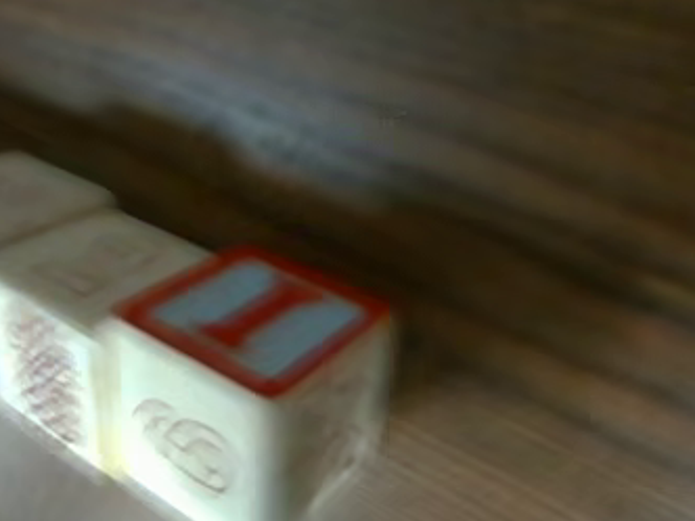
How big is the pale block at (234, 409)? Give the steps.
Real size ≈ 4.0 cm
Edge pixels: (187, 515), (298, 267)
Size in pixels = √((298 − 187)² + (515 − 267)²) = 272 px
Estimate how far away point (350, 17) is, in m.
0.09
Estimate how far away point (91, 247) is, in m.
0.11
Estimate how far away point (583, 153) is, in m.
0.08
